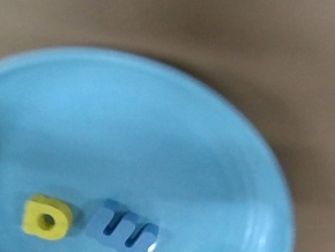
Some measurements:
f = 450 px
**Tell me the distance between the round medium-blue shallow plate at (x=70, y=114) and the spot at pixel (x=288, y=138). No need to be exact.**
Close to 114 mm.

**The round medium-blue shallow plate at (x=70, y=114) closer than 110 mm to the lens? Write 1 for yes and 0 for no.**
0

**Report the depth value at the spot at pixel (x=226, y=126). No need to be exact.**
It's about 220 mm away.

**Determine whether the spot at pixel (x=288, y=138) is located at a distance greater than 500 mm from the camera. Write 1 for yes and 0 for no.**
0

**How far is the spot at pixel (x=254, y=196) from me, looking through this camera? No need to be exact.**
237 mm from the camera.

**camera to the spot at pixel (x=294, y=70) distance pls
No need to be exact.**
Roughly 216 mm from the viewpoint.

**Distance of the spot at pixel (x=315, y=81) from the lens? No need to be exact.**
Estimated at 217 mm.

